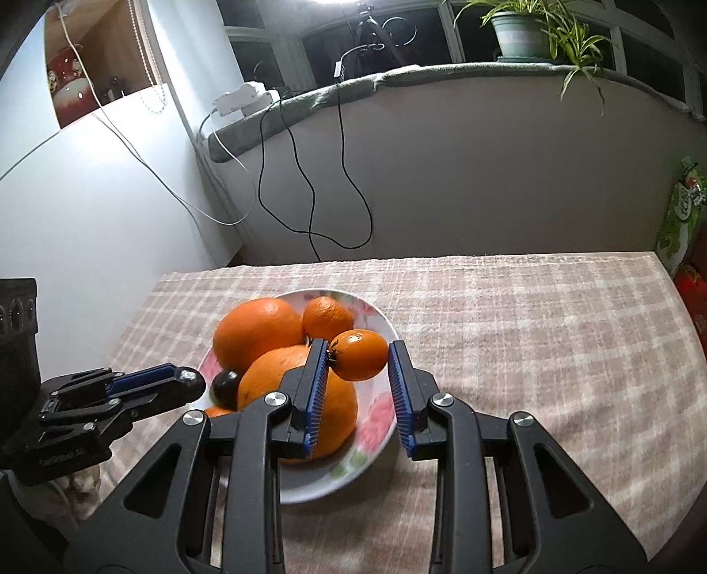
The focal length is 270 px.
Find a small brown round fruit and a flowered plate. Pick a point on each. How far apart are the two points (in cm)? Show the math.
Small brown round fruit: pixel (359, 351), depth: about 11.3 cm
Flowered plate: pixel (310, 481), depth: about 12.6 cm
Gap in the image plane: about 9.2 cm
Depth gap = 12.6 - 11.3 = 1.3 cm
Straight-line distance = sqrt(gap in the image plane^2 + depth gap^2) = sqrt(9.2^2 + 1.3^2) = 9.3 cm
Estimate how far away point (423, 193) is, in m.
0.513
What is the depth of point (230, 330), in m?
0.180
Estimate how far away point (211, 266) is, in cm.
62.1
